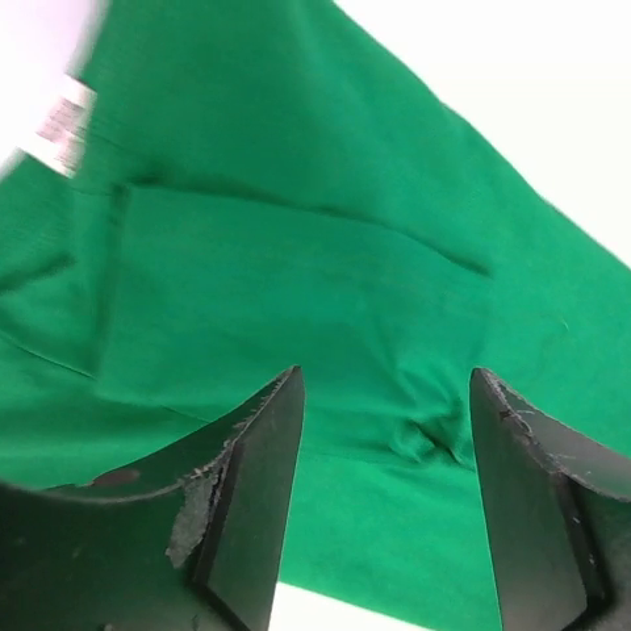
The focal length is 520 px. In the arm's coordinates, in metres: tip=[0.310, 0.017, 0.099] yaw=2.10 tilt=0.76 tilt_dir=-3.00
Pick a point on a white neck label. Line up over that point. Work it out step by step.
White neck label: at (54, 145)
Where the gripper would land: (328, 331)
Gap right in the picture ≈ -0.094 m
Gap up in the picture ≈ 0.073 m
Picture right, in the arm's axes = (cos(yaw), sin(yaw)) = (cos(2.10), sin(2.10)) = (-0.505, 0.863)
Picture up, in the arm's axes = (-sin(yaw), cos(yaw)) = (-0.863, -0.505)
Move = gap right × picture right + gap up × picture up = -0.094 × (-0.505, 0.863) + 0.073 × (-0.863, -0.505) = (-0.016, -0.118) m
Goal = tip + move = (0.310, 0.017) + (-0.016, -0.118) = (0.294, -0.101) m
Distance to move = √((-0.016)² + (-0.118)²) = 0.119 m
Lined up before the move (within 0.02 m)? 0.119 ≥ 0.02, so no
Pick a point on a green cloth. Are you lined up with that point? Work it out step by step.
Green cloth: at (276, 204)
Where the gripper would land: (328, 331)
Gap right in the picture ≈ -0.019 m
Gap up in the picture ≈ 0.052 m
Picture right, in the arm's axes = (cos(yaw), sin(yaw)) = (cos(2.10), sin(2.10)) = (-0.505, 0.863)
Picture up, in the arm's axes = (-sin(yaw), cos(yaw)) = (-0.863, -0.505)
Move = gap right × picture right + gap up × picture up = -0.019 × (-0.505, 0.863) + 0.052 × (-0.863, -0.505) = (-0.035, -0.043) m
Goal = tip + move = (0.310, 0.017) + (-0.035, -0.043) = (0.275, -0.026) m
Distance to move = √((-0.035)² + (-0.043)²) = 0.055 m
Lined up (within 0.02 m)? 0.055 ≥ 0.02, so no
